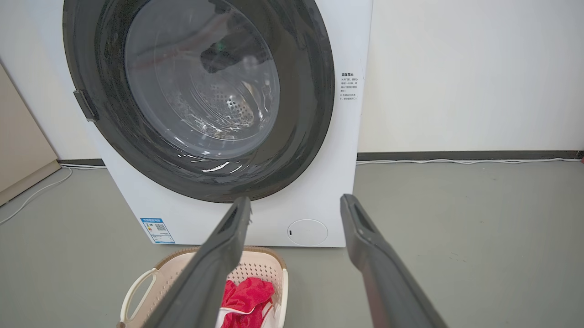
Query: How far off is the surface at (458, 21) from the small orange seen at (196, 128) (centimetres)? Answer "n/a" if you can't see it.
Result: n/a
Query: In this picture, how far from the camera is the surface at (272, 218) (centimetres)?
Result: 64.3
